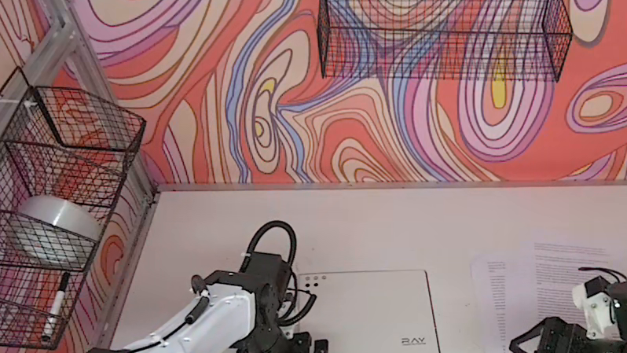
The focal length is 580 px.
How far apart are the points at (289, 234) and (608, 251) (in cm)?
63.2
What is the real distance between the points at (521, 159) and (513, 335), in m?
0.415
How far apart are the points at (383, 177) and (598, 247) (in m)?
0.474
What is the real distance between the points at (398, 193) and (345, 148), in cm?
15.4
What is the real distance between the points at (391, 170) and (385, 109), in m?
0.153
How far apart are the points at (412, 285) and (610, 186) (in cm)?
53.4
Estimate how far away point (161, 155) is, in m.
1.209
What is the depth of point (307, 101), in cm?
112.3
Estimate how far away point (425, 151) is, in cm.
122.3
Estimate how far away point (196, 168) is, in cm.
124.0
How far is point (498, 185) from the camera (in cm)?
127.9
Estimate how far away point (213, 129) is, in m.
1.162
